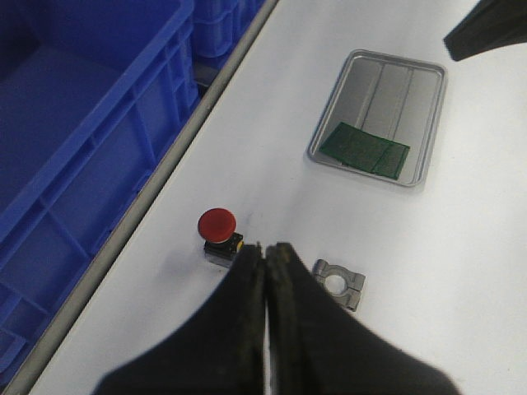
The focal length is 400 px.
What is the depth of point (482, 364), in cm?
38.4
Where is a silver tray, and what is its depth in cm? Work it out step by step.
Location: (384, 95)
Endpoints: (328, 100), (436, 129)
Size in pixels = √((436 − 328)² + (129 − 100)²) = 112 px
True size ≈ 15.1 cm
Depth = focal length × true size / size in pixels = 400 × 15.1 / 112 = 53.9 cm
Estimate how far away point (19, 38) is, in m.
0.587
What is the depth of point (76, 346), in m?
0.415
